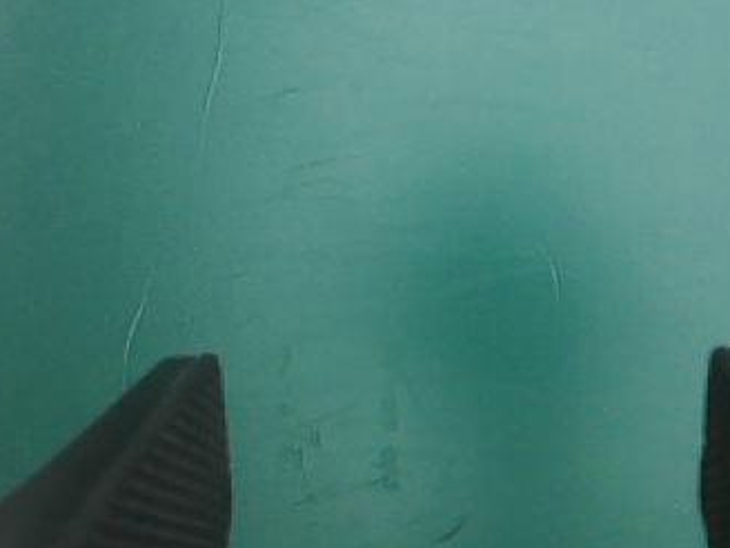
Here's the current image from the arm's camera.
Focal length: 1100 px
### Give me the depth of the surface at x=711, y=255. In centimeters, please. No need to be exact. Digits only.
29

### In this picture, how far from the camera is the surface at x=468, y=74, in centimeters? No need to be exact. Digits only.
29

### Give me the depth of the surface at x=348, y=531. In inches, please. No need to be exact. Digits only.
12

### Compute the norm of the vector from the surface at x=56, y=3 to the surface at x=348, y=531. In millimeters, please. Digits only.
164

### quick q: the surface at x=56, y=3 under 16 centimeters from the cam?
nope

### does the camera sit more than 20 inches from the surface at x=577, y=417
nope

